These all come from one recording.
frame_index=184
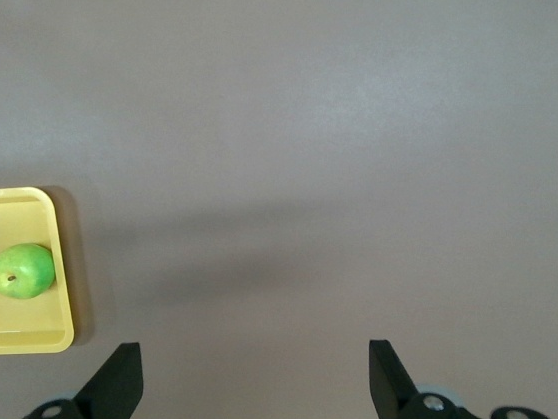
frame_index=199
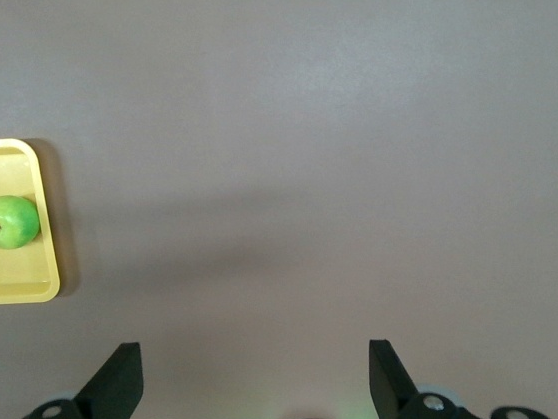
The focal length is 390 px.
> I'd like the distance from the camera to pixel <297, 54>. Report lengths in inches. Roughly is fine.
approx. 22 inches
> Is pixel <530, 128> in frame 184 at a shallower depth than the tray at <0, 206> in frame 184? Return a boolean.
true
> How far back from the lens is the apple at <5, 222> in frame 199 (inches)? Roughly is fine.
approx. 22 inches
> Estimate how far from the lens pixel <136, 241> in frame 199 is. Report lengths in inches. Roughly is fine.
approx. 25 inches
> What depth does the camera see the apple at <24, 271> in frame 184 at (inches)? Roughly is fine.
approx. 22 inches
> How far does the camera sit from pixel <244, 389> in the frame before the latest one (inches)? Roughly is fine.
approx. 24 inches
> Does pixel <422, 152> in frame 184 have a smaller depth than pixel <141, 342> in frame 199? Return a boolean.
true
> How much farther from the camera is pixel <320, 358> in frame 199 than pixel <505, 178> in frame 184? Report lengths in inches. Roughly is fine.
5 inches
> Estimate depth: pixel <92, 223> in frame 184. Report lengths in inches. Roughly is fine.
approx. 24 inches
